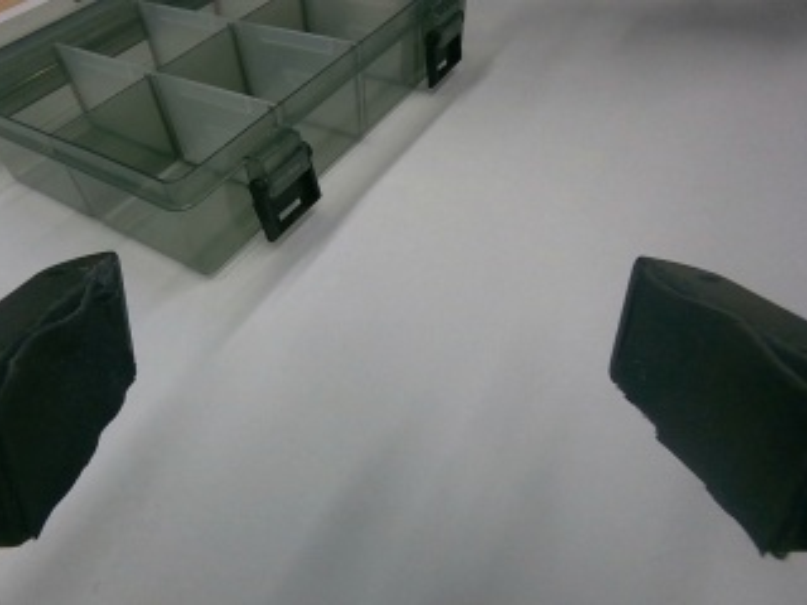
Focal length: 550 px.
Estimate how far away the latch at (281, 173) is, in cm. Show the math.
Real size ≈ 3.0 cm
Edges: (275, 142), (292, 226)
Apparent size = √((292 − 275)² + (226 − 142)²) = 86 px
Distance = focal length × real size ÷ apparent size = 550 × 3.0 ÷ 86 = 19.2 cm
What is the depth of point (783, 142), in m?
0.208
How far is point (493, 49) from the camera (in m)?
0.280
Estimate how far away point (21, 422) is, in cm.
6.8
